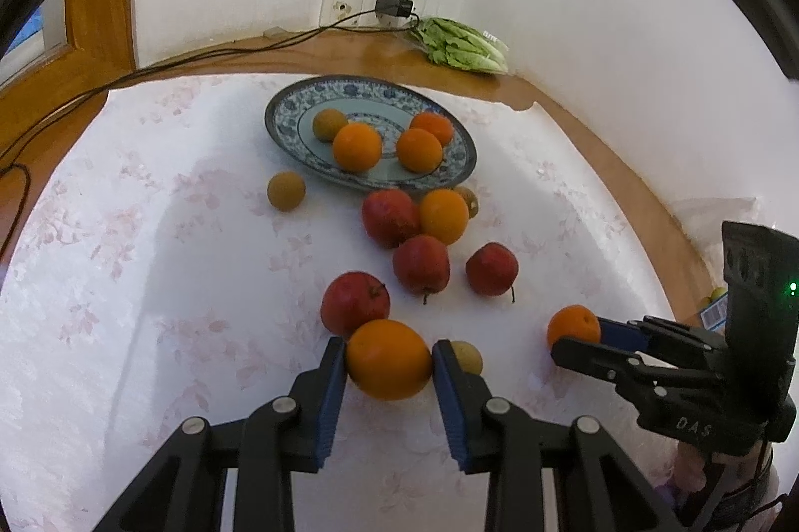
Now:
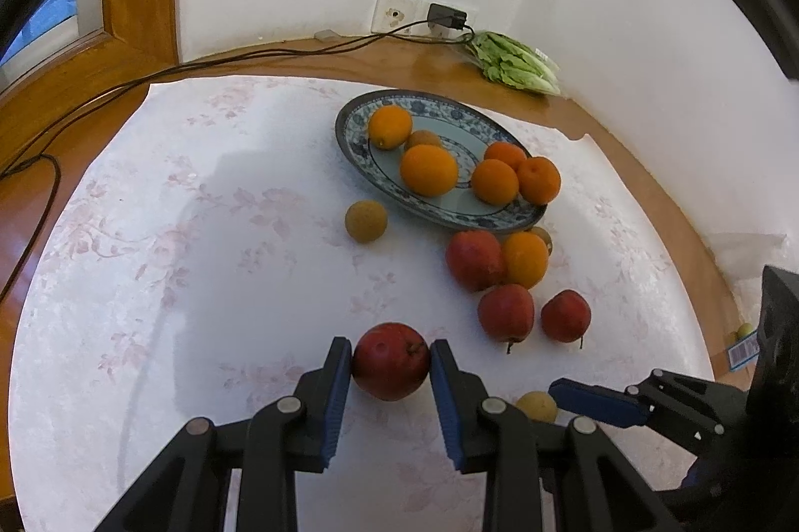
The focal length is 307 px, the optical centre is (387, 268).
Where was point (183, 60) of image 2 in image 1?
[139, 66]
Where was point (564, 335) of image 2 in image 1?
[491, 288]
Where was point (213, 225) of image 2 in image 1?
[156, 206]
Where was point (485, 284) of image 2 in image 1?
[399, 240]
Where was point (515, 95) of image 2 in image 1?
[461, 76]
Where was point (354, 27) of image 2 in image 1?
[302, 23]
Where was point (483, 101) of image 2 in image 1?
[424, 82]
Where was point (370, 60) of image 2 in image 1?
[317, 52]
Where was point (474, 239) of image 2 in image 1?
[385, 197]
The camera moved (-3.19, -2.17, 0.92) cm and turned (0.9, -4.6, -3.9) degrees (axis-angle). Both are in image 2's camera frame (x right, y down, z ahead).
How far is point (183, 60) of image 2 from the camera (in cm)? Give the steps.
In image 1: (139, 66)
Lens distortion: too large to triangulate
Estimated depth ≈ 28.3 cm
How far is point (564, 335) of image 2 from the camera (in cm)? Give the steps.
In image 1: (491, 288)
Lens distortion: too large to triangulate
Estimated depth ≈ 15.4 cm
